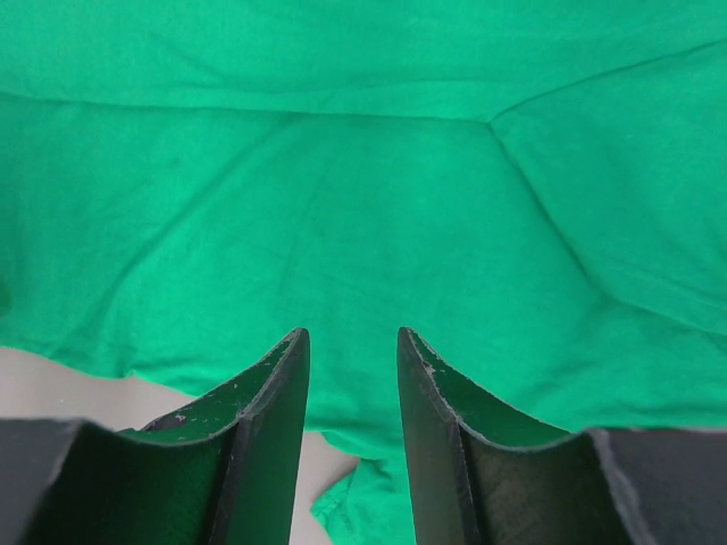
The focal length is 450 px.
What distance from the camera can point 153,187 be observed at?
309 mm

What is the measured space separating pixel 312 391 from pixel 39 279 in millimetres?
228

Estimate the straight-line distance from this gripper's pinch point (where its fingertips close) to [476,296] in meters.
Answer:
0.145

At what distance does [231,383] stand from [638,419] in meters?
0.259

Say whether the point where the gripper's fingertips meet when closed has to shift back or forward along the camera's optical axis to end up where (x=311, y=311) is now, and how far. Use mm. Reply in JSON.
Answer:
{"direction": "forward", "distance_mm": 146}

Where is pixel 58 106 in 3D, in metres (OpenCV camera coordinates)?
(-0.220, -0.123, 0.317)

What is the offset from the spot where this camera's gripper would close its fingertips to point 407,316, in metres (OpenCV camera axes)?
(0.032, 0.005, 0.134)

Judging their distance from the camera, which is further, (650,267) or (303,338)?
(650,267)

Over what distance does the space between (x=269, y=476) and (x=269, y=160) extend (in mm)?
241

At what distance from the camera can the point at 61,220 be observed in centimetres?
32.6

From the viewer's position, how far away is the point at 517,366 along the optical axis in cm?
27.3

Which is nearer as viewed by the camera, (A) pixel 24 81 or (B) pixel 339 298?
(B) pixel 339 298

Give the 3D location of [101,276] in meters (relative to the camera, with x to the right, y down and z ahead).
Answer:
(-0.192, 0.000, 0.324)

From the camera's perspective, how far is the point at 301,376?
0.400ft

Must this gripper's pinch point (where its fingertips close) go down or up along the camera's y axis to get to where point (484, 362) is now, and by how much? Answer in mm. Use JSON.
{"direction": "down", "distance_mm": 34}

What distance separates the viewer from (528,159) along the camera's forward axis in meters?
0.255

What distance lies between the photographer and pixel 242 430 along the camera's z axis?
0.069 m

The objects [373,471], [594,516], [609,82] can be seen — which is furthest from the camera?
[373,471]

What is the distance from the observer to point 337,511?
0.303 metres

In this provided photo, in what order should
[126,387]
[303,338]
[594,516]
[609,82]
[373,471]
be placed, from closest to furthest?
[594,516] < [303,338] < [609,82] < [373,471] < [126,387]

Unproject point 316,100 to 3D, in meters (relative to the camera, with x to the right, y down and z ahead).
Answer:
(-0.029, -0.110, 0.277)

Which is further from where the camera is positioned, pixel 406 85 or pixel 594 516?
pixel 406 85

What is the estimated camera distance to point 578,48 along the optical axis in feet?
0.794

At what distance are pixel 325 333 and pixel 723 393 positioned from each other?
9.19 inches

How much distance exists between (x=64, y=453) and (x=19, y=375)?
411mm

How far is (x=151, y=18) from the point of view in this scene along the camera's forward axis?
0.294 m

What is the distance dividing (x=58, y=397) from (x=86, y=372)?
0.130 feet
